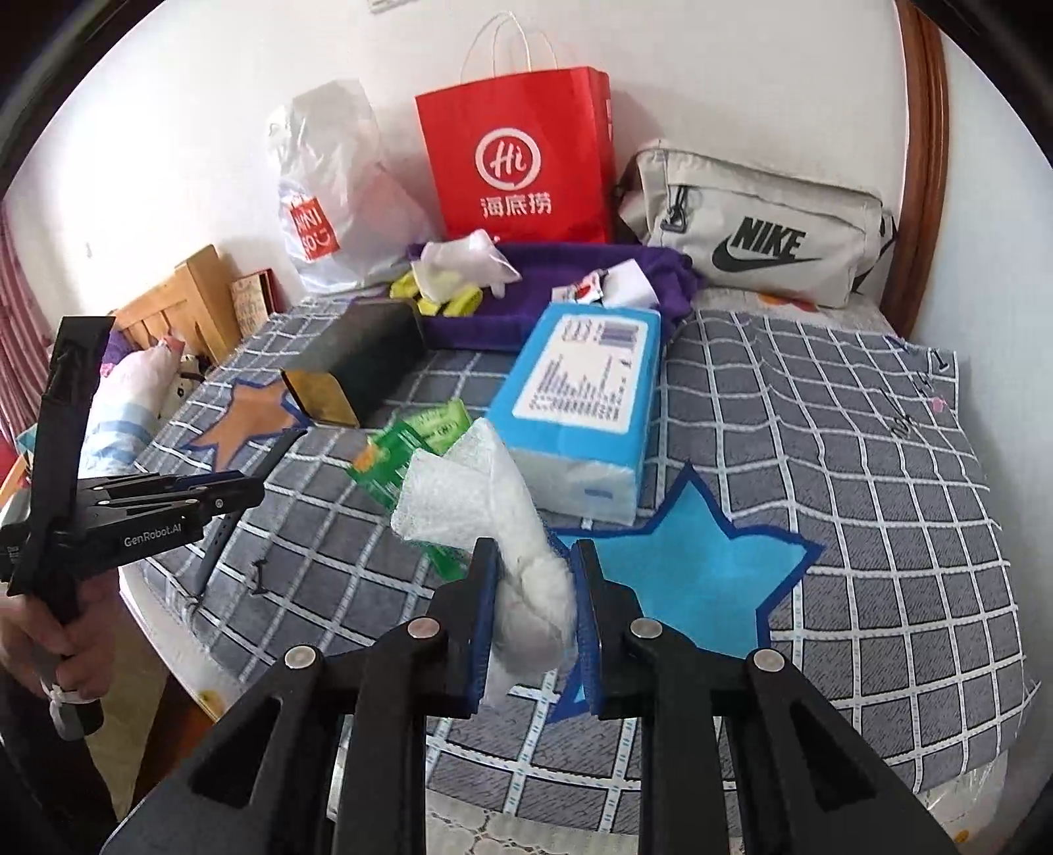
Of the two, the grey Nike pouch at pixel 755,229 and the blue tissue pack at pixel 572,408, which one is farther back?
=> The grey Nike pouch, by depth.
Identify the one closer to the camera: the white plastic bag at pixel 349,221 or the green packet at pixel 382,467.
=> The green packet, it seems.
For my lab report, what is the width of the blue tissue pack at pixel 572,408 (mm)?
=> About 90mm.
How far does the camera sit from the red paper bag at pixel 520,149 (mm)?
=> Looks like 398mm.
